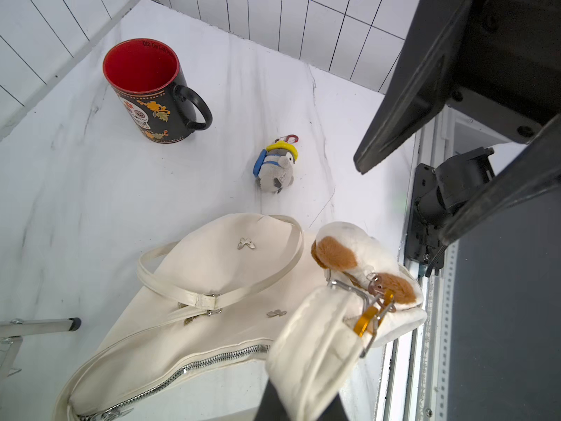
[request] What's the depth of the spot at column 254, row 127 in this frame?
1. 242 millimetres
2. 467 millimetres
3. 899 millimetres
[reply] 2. 467 millimetres
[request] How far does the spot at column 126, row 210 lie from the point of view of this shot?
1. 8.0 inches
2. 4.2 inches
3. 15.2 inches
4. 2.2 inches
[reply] 3. 15.2 inches
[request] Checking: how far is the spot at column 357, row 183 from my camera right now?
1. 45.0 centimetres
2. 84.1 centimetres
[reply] 1. 45.0 centimetres
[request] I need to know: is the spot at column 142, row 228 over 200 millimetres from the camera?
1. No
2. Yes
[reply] 2. Yes
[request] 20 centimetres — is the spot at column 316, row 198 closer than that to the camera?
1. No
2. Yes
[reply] 1. No
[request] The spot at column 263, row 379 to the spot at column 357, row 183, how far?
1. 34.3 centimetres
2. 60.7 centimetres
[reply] 1. 34.3 centimetres
